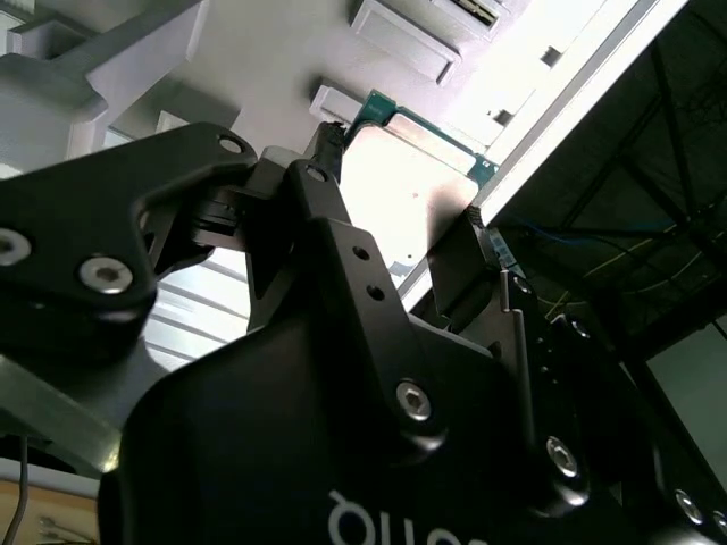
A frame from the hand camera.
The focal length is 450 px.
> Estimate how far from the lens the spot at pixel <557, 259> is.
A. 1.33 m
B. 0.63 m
A
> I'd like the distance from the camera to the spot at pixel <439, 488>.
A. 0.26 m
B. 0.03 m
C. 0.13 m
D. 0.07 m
D
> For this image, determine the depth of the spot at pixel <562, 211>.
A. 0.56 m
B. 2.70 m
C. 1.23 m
C
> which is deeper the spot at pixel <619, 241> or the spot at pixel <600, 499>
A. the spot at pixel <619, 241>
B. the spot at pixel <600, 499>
A
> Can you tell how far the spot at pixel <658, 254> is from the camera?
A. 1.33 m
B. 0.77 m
A
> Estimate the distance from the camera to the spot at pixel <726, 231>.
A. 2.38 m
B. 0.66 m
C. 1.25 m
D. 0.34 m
C
